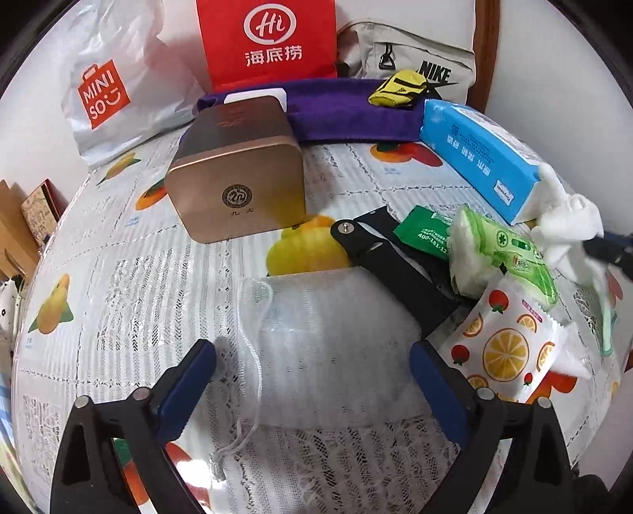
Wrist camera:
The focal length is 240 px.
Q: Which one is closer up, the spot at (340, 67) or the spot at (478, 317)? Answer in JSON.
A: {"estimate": "spot at (478, 317)"}
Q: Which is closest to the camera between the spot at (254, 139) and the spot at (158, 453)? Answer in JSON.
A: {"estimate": "spot at (158, 453)"}
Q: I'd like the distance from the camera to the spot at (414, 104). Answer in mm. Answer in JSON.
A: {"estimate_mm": 293}
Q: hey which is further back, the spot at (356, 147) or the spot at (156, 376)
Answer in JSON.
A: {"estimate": "spot at (356, 147)"}
